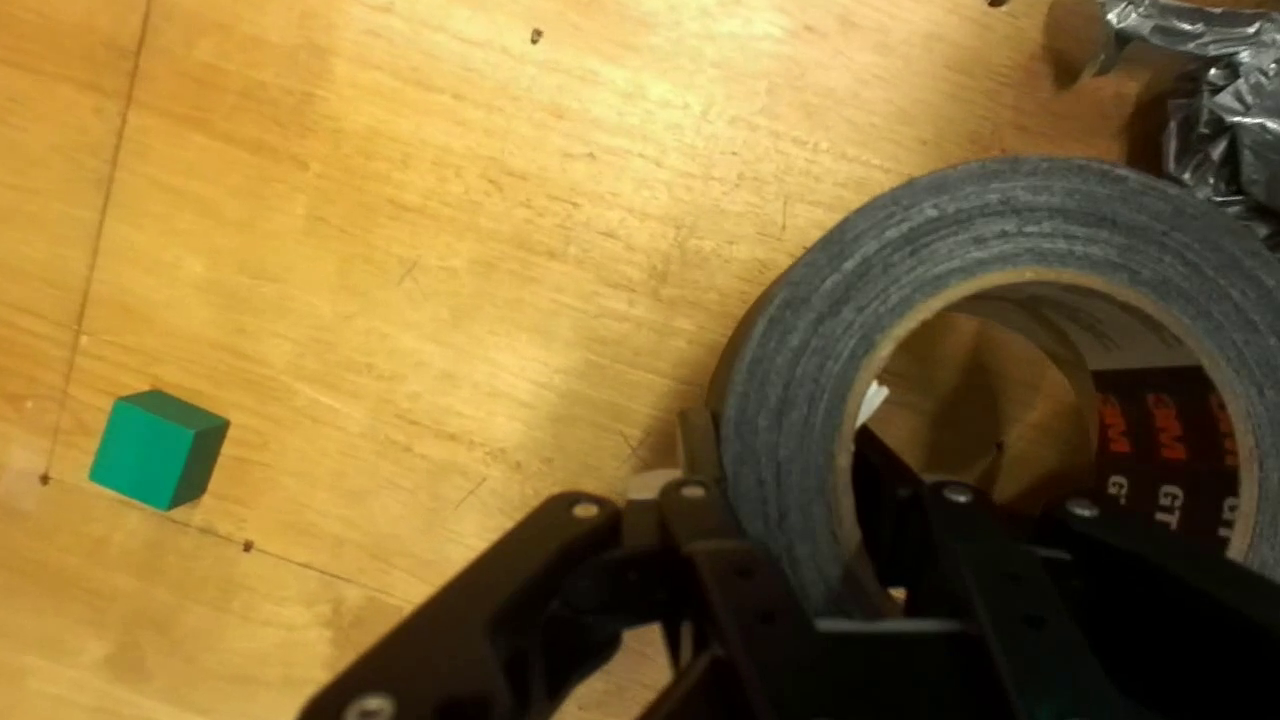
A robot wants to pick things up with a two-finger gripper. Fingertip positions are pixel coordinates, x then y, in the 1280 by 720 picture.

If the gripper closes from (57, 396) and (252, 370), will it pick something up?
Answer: No

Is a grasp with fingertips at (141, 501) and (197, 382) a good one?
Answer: Yes

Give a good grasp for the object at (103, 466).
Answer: [[81, 408], [271, 460]]

